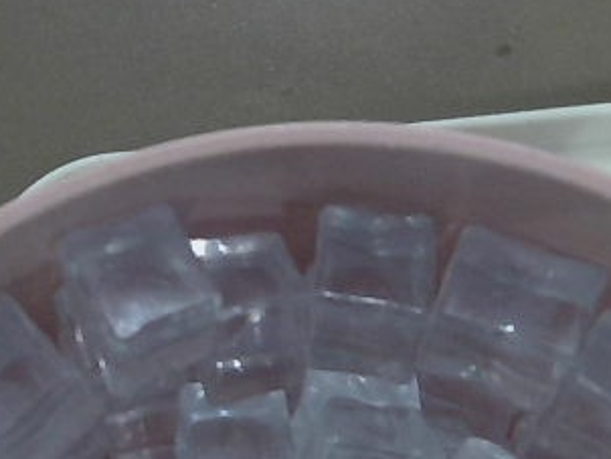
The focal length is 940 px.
Query: Which of the surface at (379, 429) and the surface at (474, 55) is the camera farther from?
Result: surface at (474, 55)
Query: depth of the surface at (292, 286)
Answer in meters. Number only.
Result: 0.170
Query: Give me the depth of the surface at (543, 75). Answer in meters. Number only.
Result: 0.246
Query: How do the surface at (235, 265) and the surface at (98, 67) compare, which is closer to the camera?
Result: surface at (235, 265)
Query: Range to the surface at (324, 180)? Answer in meters. Number only.
Result: 0.155
